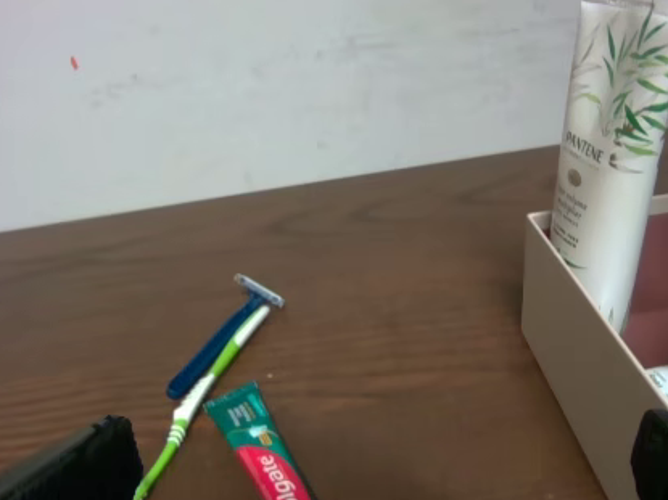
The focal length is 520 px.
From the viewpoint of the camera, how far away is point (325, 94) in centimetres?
57.3

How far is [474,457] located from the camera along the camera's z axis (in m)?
0.278

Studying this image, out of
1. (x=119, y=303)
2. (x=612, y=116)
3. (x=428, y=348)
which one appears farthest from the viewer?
(x=119, y=303)

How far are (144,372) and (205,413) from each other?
2.85 inches

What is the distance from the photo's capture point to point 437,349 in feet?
1.160

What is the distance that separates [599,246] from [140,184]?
50.6 cm

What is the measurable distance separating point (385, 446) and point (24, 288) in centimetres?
39.2

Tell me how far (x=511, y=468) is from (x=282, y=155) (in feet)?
1.420

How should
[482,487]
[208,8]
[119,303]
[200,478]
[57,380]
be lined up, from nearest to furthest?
[482,487] → [200,478] → [57,380] → [119,303] → [208,8]

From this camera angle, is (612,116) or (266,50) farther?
(266,50)

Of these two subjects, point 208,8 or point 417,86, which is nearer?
point 208,8

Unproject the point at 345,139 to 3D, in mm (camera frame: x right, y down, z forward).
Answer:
(14, -127, 601)

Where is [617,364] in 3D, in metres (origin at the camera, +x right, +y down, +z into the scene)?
(0.124, 0.050, 0.219)

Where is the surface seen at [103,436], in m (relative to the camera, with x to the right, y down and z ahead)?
(-0.037, 0.031, 0.088)

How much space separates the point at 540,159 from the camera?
0.595 meters

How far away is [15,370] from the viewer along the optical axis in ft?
1.326

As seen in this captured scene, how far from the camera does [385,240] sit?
1.607 ft

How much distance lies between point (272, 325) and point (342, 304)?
56 millimetres

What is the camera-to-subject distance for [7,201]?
610mm

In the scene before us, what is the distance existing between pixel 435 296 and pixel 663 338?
0.525ft

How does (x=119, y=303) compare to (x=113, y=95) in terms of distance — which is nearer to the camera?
(x=119, y=303)

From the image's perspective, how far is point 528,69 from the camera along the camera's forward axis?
0.575 meters

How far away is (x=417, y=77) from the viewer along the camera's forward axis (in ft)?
1.874
